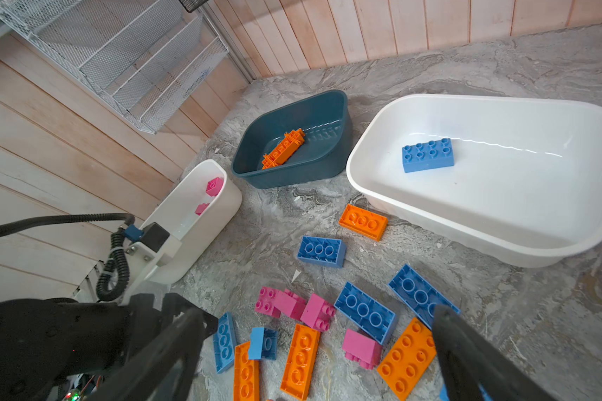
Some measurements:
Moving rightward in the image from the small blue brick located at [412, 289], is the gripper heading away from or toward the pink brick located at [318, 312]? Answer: Away from
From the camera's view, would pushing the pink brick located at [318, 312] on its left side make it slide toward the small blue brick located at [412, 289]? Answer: Yes
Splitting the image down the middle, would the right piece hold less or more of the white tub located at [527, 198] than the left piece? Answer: More
